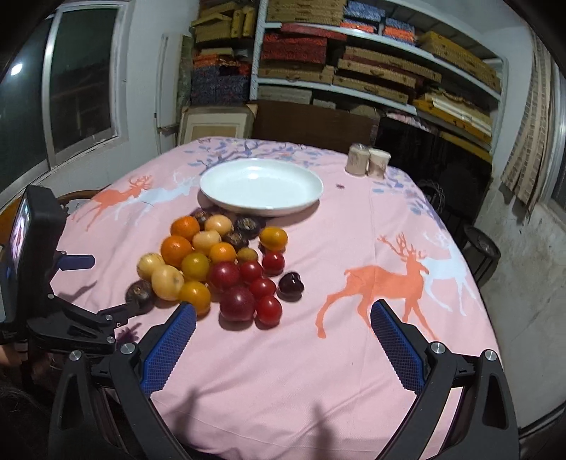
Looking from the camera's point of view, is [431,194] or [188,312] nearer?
[188,312]

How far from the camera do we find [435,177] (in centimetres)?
121.1

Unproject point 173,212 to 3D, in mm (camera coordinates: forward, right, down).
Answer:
(375, -212, -54)

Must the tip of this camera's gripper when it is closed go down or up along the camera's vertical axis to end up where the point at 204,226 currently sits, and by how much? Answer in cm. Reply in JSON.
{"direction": "up", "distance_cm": 6.0}

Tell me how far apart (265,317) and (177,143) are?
6.219 ft

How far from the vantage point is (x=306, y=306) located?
250 millimetres

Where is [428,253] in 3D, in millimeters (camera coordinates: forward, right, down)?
(356, 279, 23)

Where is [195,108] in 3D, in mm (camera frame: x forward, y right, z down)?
(1428, -731, -1088)

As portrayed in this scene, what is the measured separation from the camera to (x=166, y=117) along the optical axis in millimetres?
1354

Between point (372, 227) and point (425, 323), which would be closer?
point (425, 323)

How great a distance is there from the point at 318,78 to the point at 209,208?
1.339 m

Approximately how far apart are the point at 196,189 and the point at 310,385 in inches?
17.16

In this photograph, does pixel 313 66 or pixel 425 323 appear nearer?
pixel 425 323

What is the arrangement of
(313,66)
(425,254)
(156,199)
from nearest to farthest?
1. (425,254)
2. (156,199)
3. (313,66)

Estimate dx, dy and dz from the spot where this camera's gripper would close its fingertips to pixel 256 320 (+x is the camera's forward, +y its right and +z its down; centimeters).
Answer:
(9.9, -3.3, 5.0)

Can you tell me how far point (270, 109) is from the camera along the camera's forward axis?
53.40 inches

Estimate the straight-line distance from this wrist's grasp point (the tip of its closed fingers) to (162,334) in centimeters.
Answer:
7.5

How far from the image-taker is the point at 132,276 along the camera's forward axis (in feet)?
0.799

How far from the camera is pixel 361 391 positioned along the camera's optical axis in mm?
165

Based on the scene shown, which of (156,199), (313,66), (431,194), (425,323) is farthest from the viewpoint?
(431,194)

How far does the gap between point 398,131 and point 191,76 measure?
5.613 ft

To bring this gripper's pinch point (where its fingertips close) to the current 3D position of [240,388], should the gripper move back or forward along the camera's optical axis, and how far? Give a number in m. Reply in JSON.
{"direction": "forward", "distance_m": 0.032}

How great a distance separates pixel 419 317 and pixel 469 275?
182 mm

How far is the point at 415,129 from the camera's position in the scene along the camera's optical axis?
1.094 metres

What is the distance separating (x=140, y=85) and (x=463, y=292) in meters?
1.898

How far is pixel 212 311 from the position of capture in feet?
0.754

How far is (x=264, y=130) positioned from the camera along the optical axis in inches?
56.63
